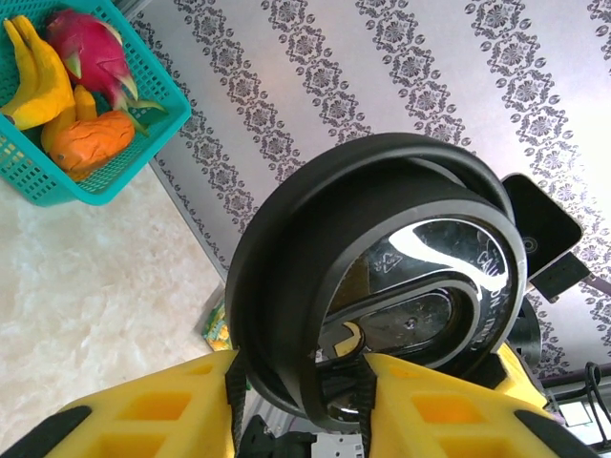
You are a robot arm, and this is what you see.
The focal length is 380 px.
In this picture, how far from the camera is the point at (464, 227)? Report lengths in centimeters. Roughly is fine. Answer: Somewhere near 9 centimeters.
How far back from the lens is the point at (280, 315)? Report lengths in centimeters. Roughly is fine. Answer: 9 centimeters from the camera.
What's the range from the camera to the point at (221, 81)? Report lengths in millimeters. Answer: Approximately 689 millimeters.
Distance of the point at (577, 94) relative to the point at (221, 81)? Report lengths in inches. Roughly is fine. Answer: ~23 inches
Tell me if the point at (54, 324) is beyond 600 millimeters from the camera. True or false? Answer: false
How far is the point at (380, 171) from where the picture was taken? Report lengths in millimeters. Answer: 89 millimeters.
